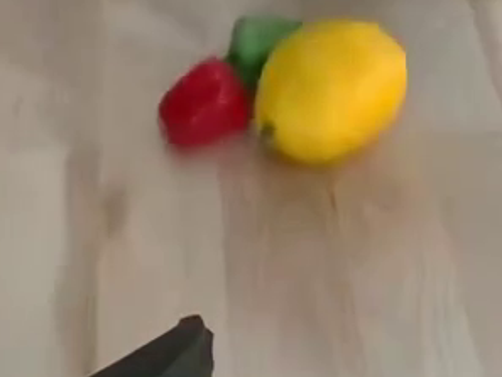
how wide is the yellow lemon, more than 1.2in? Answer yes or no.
yes
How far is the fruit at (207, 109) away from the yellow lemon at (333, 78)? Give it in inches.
1.9in
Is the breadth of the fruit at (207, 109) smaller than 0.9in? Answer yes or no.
no
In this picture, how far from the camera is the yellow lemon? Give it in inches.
7.8in
